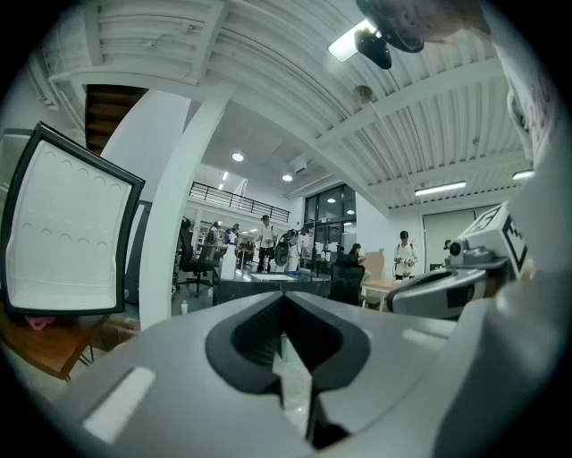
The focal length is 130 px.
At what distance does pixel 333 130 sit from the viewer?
1.506 meters

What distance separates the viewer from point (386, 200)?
3.288 m

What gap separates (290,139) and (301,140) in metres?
0.143

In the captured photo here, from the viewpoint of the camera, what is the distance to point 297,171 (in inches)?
213.90

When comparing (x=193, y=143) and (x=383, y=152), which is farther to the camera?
(x=383, y=152)

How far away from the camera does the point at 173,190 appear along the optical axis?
74.8 centimetres

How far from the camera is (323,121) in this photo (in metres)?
1.480

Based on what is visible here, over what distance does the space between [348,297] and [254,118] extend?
253.9cm

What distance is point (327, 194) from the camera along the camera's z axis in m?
6.478

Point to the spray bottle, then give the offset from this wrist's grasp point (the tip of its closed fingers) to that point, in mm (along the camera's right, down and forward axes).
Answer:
(230, 262), offset (-324, 141, 612)

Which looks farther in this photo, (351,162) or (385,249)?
(385,249)

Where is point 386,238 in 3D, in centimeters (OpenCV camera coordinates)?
(326.0, 32.6, 377.4)

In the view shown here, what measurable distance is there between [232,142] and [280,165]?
7.500ft

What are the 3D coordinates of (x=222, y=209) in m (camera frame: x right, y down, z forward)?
(-2.706, -0.802, 5.479)

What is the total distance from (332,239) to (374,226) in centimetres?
200.5

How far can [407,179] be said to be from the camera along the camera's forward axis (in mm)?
2067

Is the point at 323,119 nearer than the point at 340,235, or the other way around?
the point at 323,119

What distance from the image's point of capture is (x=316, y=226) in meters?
6.674
